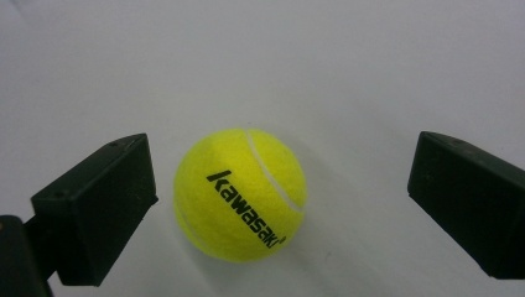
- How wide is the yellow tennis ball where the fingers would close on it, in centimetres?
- 5.9cm
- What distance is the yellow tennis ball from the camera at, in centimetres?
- 10.6cm
